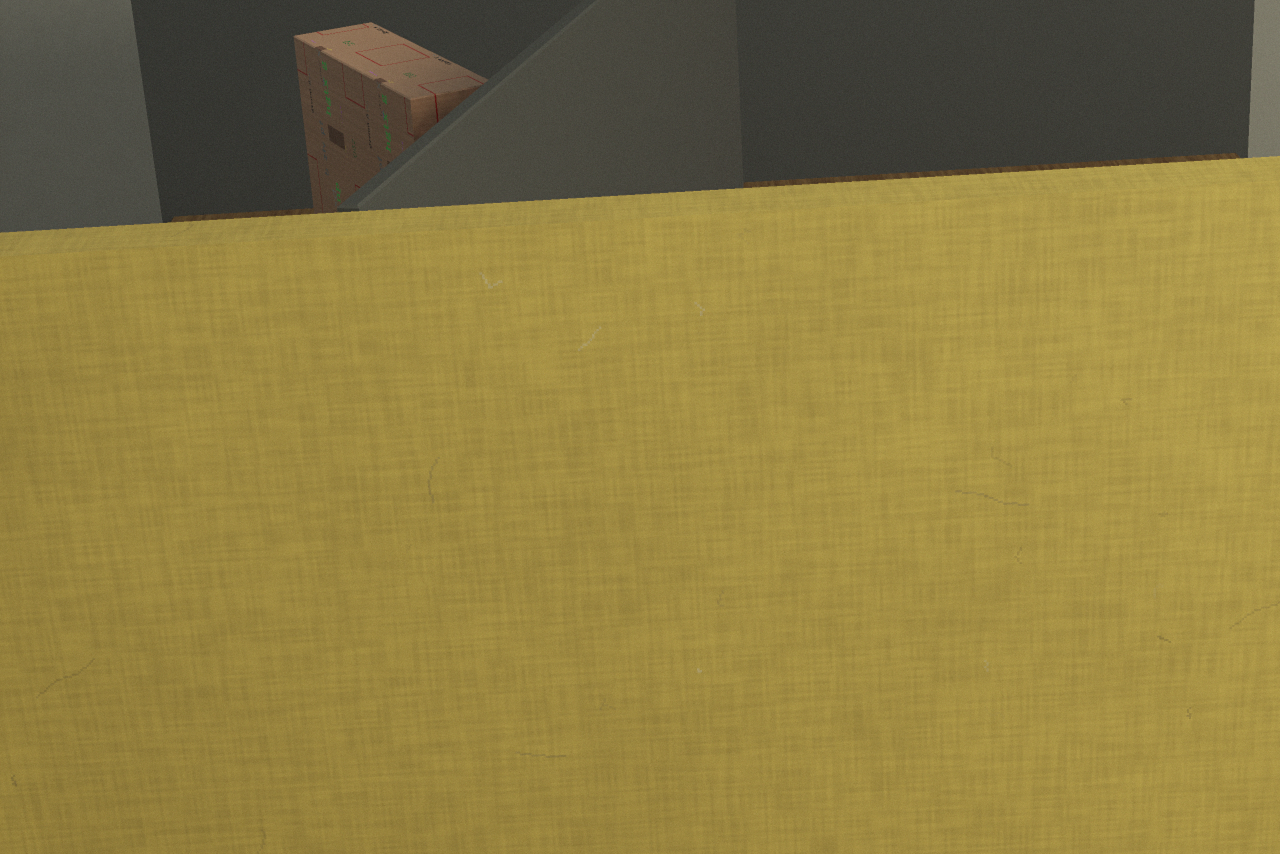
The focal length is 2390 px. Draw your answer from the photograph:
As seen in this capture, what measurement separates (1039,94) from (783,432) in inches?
68.55

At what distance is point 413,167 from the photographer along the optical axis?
2.825 feet

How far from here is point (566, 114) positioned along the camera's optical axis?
1035 millimetres

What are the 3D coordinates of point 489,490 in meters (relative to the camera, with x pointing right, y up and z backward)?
(-0.040, -0.017, -0.639)

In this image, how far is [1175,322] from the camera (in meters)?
0.62

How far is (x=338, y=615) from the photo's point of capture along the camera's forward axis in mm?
653

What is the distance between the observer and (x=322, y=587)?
0.65m

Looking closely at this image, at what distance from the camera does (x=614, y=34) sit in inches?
43.32

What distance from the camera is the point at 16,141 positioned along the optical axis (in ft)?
16.93

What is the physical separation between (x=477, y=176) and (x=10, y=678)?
0.34 m

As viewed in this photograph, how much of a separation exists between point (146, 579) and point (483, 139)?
13.07 inches

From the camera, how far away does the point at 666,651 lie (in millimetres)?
659

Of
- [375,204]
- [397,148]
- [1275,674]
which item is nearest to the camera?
[1275,674]

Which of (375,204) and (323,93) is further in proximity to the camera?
(323,93)

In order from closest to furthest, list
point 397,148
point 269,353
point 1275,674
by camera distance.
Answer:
point 269,353
point 1275,674
point 397,148

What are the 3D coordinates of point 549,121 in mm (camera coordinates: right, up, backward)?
(-38, 130, -1013)

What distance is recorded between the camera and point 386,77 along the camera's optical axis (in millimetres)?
1509

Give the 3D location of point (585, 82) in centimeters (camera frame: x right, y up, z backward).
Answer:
(-2.4, 15.3, -106.0)

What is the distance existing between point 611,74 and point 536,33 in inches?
47.27

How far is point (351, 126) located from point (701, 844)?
3.146 feet

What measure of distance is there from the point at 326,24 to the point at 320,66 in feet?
2.29

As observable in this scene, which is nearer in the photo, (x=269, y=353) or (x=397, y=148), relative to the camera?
(x=269, y=353)

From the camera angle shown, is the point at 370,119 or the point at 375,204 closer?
the point at 375,204
